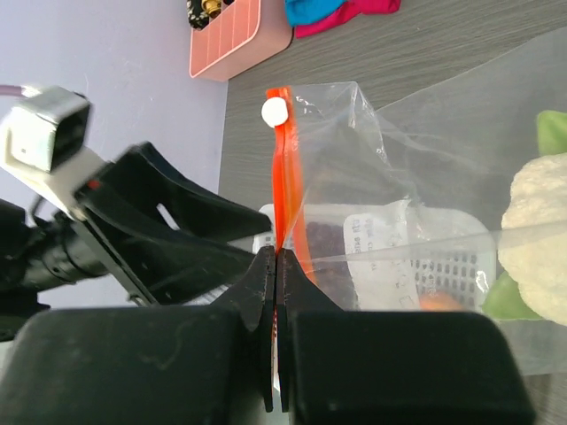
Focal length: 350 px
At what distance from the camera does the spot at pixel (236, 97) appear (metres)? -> It's about 0.808 m away.
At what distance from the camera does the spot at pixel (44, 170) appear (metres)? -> It's about 0.212 m away.
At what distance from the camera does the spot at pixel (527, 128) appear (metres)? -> It's about 0.343 m away.
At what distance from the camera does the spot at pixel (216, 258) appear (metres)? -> It's about 0.236 m away.
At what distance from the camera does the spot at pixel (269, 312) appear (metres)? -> It's about 0.078 m away.
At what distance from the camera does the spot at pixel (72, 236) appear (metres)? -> It's about 0.247 m away.
